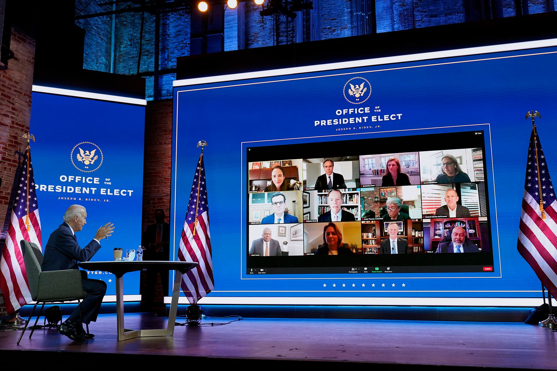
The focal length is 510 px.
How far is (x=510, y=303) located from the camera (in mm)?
6162

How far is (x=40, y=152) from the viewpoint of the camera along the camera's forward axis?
751 cm

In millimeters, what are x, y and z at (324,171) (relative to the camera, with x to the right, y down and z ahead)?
(625, -195, 6934)

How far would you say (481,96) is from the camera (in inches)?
262

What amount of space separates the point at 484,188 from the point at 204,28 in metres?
6.77

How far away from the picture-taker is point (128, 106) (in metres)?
8.21

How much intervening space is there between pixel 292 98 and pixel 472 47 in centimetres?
253

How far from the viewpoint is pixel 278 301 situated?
22.7 ft

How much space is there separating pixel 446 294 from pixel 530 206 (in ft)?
5.07

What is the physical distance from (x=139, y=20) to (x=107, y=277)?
6.44 metres

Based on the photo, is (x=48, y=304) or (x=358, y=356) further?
(x=48, y=304)

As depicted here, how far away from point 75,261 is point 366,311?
371 cm

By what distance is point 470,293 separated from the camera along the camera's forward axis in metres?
6.33

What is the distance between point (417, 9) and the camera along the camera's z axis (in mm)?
10126

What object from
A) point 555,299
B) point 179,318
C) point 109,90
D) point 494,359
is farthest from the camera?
point 109,90

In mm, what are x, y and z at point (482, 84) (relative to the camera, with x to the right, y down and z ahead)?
(2669, -1328, 6668)

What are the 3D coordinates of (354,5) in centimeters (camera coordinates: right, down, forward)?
(154, -366, 1034)

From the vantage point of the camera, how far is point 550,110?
6.39 m

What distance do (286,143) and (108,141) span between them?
114 inches

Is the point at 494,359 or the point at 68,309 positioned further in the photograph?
the point at 68,309

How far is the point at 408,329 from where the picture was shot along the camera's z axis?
17.1 feet

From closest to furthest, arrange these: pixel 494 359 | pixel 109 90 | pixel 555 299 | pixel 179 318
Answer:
pixel 494 359 < pixel 555 299 < pixel 179 318 < pixel 109 90

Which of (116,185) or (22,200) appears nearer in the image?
(22,200)
